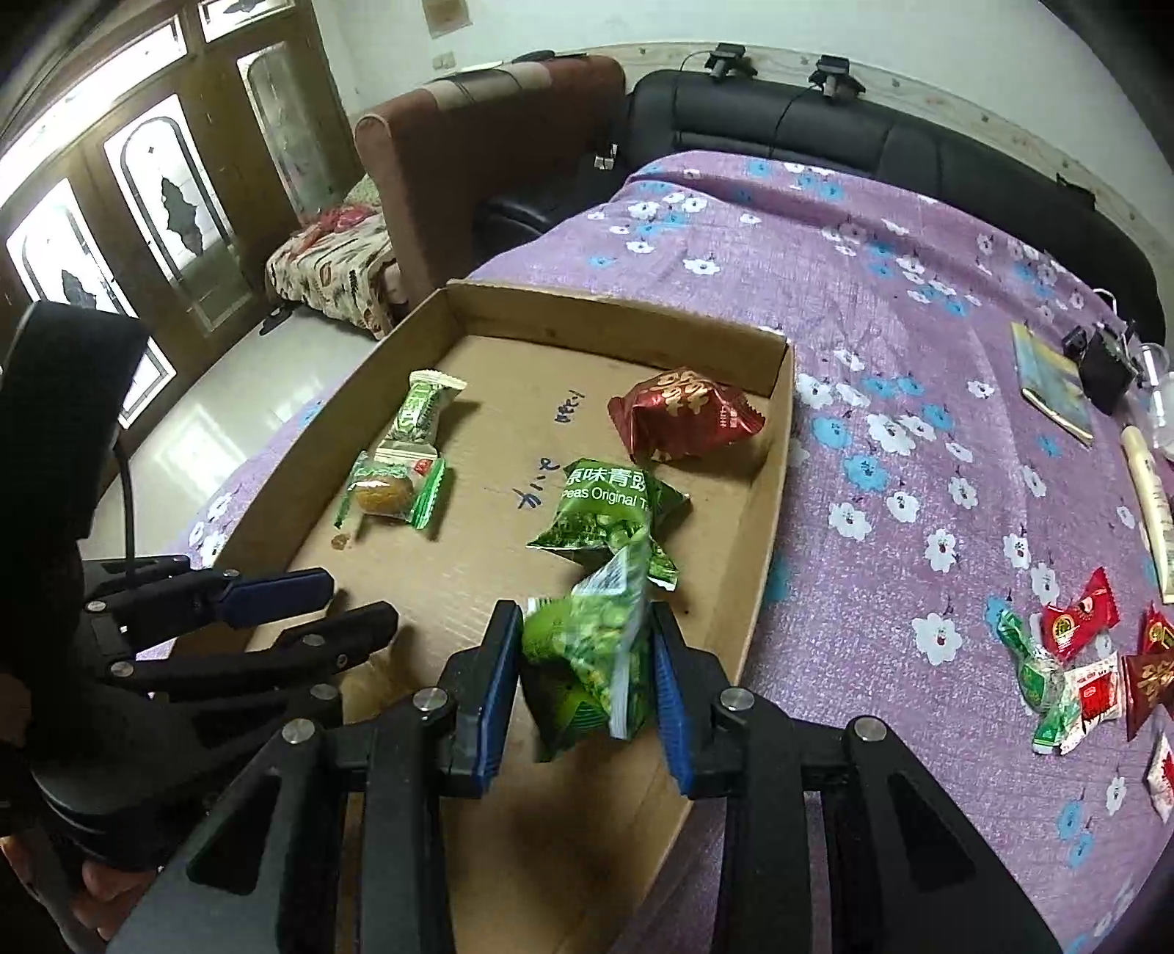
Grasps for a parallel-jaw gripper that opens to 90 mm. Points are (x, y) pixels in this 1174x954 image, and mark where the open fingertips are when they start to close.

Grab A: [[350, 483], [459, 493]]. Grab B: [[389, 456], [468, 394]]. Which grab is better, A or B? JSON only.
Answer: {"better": "A", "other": "finger_hits_object"}

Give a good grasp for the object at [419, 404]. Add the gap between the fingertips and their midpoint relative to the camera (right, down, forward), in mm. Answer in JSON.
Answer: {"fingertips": [[384, 432], [477, 416]], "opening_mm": 52, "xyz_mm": [-77, -36, 218]}

